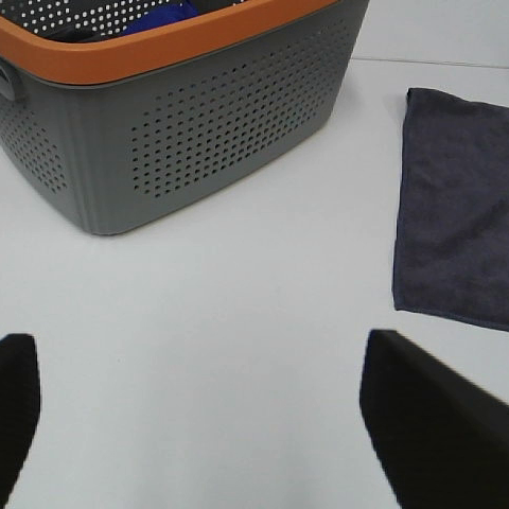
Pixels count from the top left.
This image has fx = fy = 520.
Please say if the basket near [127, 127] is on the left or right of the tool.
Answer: Left.
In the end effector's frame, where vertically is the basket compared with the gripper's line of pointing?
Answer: Up: 0.008 m.
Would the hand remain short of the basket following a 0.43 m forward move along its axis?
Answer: Nope.
